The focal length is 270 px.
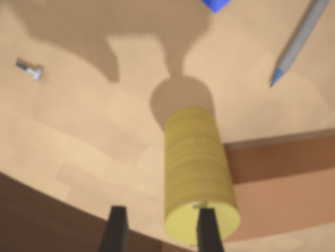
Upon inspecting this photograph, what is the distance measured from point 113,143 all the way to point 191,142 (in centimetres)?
7.9

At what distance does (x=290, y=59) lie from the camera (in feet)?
0.54

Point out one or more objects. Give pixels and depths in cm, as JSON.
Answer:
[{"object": "bolt", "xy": [31, 70], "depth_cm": 16.8}, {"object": "pen", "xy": [310, 18], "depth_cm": 14.7}, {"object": "box", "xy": [296, 184], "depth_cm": 18.7}, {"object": "cylinder", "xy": [196, 175], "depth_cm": 13.6}]

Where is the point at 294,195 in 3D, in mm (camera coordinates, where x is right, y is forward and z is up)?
(103, 194, -54)

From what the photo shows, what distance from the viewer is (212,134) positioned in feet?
0.56

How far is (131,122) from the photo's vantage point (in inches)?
7.91

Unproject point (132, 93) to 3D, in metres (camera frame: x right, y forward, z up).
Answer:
(-0.024, 0.187, 0.023)

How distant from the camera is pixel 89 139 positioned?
21.0 centimetres

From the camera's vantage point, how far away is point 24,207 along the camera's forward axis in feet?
3.99

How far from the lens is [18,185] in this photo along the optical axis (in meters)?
1.12

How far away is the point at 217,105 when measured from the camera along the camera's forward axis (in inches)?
7.63

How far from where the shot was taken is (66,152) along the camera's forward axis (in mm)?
218
